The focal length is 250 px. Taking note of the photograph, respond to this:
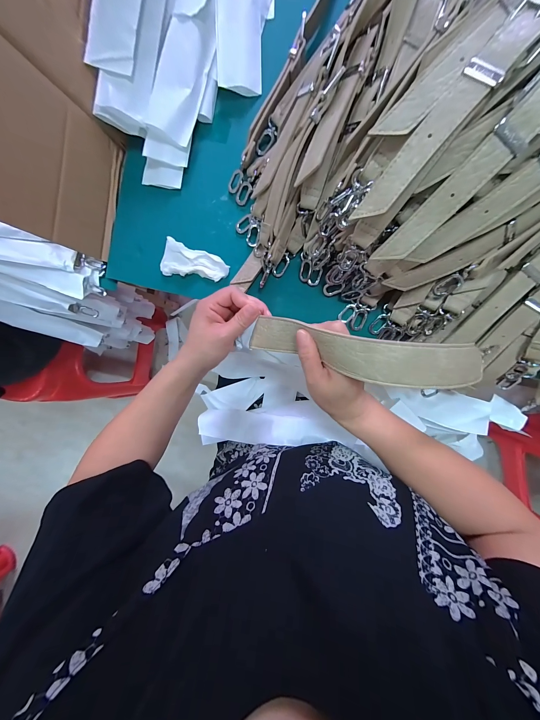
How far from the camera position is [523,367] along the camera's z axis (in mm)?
317

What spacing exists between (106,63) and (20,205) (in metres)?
0.198

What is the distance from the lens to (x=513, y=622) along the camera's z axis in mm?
163

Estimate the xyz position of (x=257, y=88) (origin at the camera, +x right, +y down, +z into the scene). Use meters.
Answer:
(-0.017, -0.366, 0.339)

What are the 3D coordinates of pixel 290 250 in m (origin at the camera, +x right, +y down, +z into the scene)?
(0.027, -0.146, 0.334)

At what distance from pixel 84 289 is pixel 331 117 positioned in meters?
0.385

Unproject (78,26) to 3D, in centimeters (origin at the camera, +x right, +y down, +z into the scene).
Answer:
(-21.9, -38.2, 28.8)

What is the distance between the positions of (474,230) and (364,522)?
0.268m

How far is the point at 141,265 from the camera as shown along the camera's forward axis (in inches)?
14.54

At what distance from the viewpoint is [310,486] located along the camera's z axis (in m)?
0.237

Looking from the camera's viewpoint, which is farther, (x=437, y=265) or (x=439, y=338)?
(x=439, y=338)

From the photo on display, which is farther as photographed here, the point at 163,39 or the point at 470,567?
the point at 163,39

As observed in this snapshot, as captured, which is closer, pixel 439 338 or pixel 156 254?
pixel 439 338

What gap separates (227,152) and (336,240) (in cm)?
21.2

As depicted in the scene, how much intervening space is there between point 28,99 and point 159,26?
18.1cm

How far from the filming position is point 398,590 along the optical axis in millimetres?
170

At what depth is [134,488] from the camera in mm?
289

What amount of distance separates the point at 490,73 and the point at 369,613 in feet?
1.214

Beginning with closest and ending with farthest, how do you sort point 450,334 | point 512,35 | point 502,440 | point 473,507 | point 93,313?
point 512,35, point 473,507, point 450,334, point 93,313, point 502,440

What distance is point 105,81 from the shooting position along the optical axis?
11.94 inches

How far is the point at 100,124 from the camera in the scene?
0.333m

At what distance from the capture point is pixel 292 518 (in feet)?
0.705

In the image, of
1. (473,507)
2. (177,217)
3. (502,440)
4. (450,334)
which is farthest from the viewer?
(502,440)
